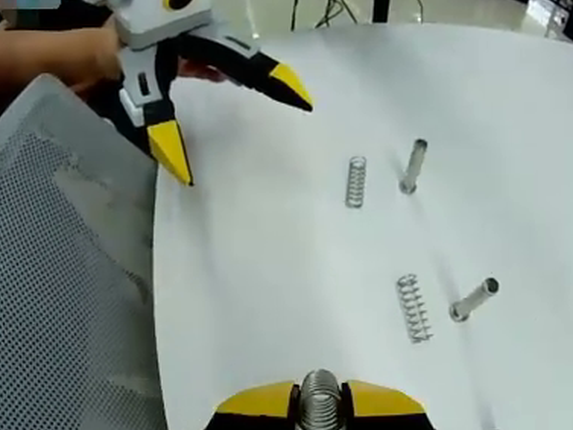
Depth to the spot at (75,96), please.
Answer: 25.2 cm
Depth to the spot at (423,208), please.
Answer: 27.2 cm
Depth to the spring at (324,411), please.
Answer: 10.3 cm
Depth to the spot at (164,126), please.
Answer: 20.3 cm
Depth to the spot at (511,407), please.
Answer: 16.3 cm
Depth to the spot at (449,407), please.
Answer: 17.4 cm
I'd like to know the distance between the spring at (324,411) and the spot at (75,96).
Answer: 32.9 cm
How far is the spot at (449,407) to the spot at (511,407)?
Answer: 5.5 cm
